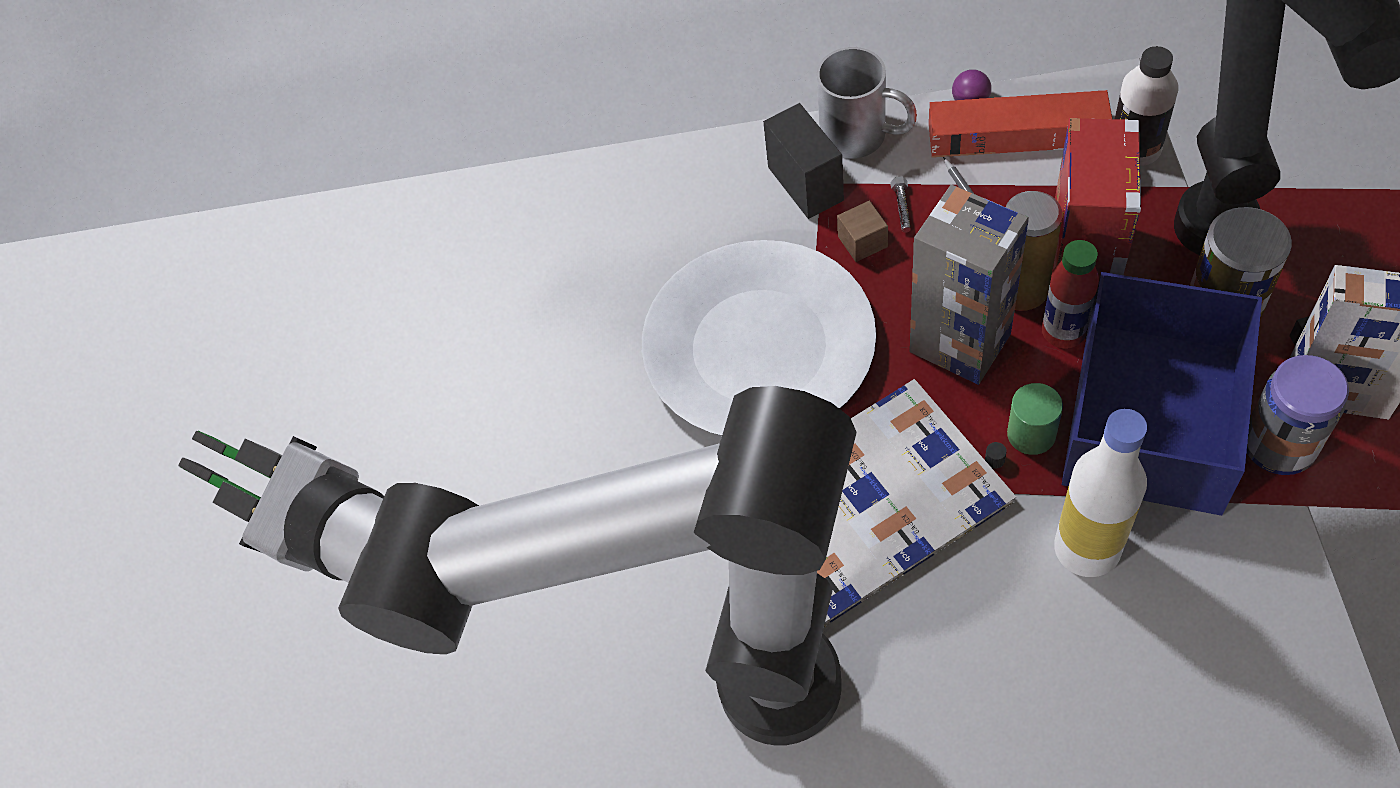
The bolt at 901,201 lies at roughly 1.48 m from the camera.
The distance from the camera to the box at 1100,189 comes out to 1.28 m.
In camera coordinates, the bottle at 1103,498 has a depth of 1.14 m.
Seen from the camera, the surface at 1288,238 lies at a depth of 1.29 m.
